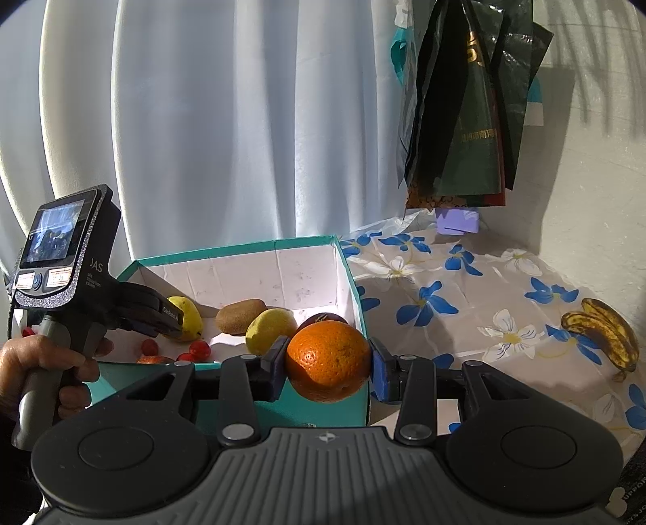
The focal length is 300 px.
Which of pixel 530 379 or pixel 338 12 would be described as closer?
pixel 530 379

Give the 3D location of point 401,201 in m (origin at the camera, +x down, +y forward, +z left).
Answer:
(-0.159, 0.658, -0.168)

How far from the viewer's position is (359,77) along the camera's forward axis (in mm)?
484

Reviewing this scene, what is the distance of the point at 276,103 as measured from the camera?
484 millimetres

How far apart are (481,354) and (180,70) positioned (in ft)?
2.052

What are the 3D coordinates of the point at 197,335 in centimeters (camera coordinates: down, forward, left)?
(8.4, 36.9, 17.2)

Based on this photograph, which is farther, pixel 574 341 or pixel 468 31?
pixel 574 341

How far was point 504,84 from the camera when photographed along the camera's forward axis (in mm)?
302

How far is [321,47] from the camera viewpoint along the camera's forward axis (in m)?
0.439

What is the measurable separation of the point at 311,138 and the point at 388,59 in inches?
9.02

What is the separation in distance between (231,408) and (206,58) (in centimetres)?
55.6

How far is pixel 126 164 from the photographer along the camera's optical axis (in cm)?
41.4

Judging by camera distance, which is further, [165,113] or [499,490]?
[165,113]

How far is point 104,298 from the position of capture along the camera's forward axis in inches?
6.50

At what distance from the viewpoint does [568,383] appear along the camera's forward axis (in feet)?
0.813

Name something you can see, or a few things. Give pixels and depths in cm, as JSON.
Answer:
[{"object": "orange", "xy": [327, 360], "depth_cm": 11.3}, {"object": "counter", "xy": [464, 307], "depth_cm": 39.6}]

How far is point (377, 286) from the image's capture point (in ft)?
1.533

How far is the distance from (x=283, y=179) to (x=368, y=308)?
1.007 ft
